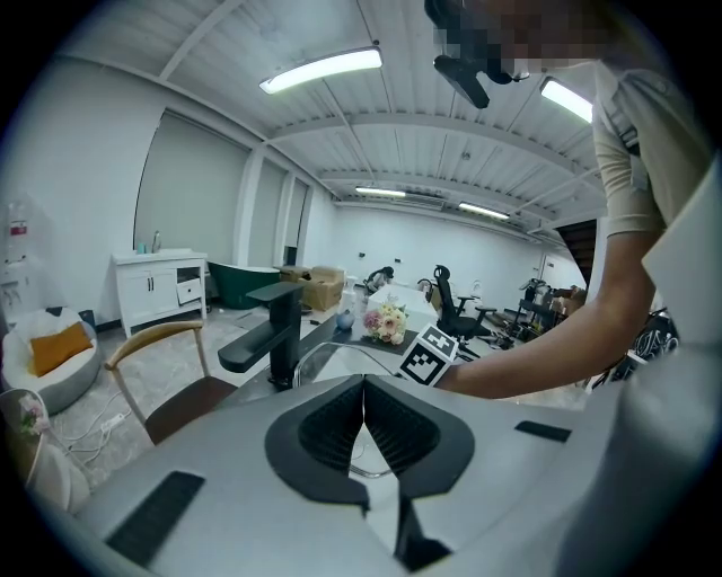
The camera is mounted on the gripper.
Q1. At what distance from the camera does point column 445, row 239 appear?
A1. around 13.8 feet

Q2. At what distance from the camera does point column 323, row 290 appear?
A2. around 8.8 feet

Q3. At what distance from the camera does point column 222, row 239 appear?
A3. around 7.3 feet

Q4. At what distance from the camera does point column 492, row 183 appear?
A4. around 8.1 feet

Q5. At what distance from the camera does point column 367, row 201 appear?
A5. around 14.9 feet

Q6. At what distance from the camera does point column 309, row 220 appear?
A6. around 13.3 feet

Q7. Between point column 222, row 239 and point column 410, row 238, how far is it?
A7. around 13.9 feet

